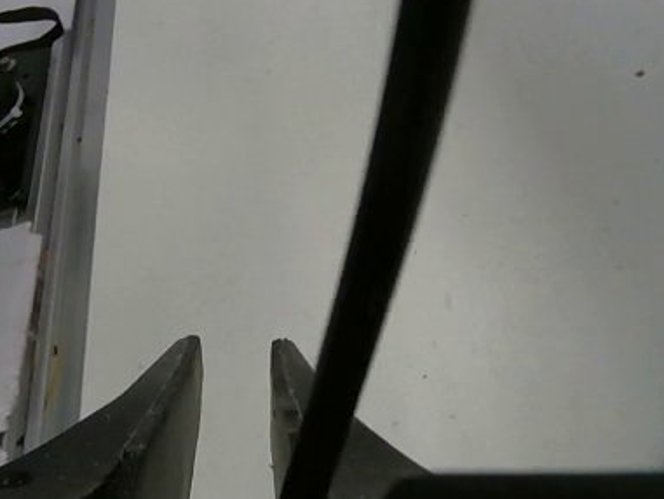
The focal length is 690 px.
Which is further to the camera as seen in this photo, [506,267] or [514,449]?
[506,267]

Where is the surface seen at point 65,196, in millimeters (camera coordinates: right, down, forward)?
(-199, -40, 495)

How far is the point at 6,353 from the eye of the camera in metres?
0.402

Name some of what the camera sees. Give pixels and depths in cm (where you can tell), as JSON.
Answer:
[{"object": "metal rail", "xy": [61, 201], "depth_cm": 49.3}, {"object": "cable", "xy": [403, 116]}]

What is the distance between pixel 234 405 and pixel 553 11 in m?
0.327

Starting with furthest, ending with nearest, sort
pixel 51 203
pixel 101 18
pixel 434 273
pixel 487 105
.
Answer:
pixel 101 18 > pixel 51 203 > pixel 487 105 > pixel 434 273

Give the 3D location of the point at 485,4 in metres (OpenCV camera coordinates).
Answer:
(0.104, -0.168, 0.487)

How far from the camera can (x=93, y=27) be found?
631 millimetres

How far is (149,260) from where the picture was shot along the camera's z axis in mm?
421

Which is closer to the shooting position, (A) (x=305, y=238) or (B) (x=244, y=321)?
(B) (x=244, y=321)

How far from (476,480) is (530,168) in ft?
1.240

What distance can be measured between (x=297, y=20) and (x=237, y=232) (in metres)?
0.204

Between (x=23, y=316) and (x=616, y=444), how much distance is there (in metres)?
0.341

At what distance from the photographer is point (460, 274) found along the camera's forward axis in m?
0.364

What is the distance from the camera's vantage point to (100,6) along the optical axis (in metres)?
0.649

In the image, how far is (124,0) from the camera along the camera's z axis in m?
0.620

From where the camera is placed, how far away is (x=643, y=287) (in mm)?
336

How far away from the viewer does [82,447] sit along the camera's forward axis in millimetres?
83
